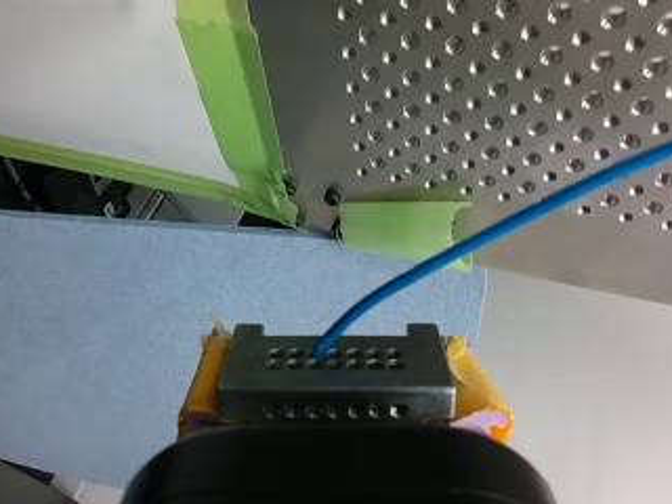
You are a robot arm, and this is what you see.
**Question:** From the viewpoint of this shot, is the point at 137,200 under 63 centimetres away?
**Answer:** no

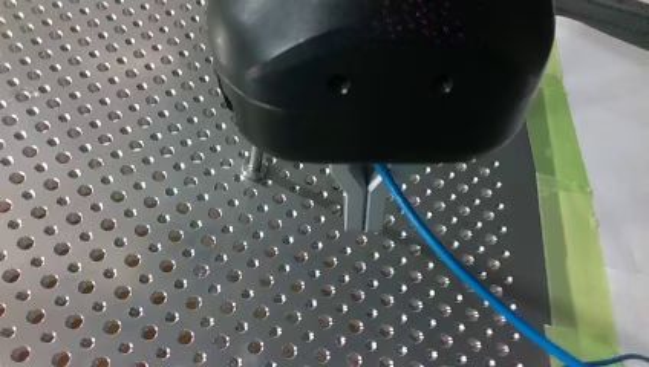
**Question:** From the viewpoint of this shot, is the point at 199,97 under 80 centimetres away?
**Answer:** yes

